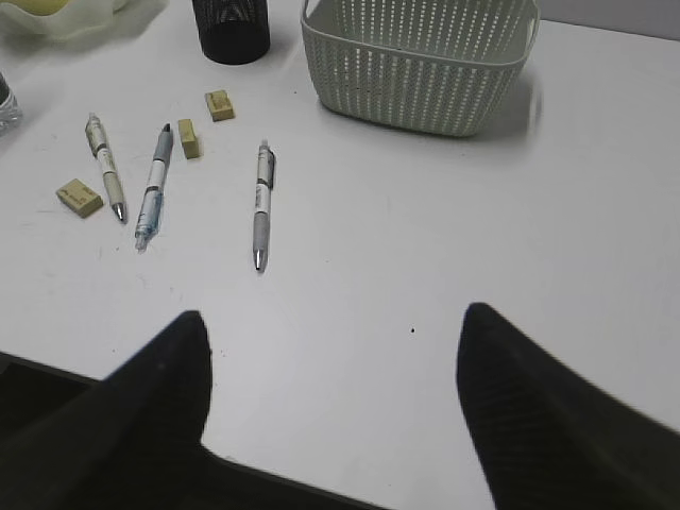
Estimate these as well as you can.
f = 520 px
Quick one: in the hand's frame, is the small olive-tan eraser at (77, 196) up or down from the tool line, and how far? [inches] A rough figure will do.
The gripper should go 3 inches down.

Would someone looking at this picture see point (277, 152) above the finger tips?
Yes.

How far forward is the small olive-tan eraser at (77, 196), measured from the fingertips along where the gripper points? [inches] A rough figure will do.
Roughly 12 inches.

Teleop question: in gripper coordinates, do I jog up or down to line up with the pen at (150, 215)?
It's down.

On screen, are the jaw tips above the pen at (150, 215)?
No.

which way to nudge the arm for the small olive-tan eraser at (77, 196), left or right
Pretty sure it's left.

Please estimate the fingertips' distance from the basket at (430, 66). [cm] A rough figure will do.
The basket at (430, 66) is 36 centimetres away.

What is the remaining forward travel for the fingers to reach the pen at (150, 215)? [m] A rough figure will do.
Roughly 0.30 metres.

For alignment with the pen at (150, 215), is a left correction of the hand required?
Yes

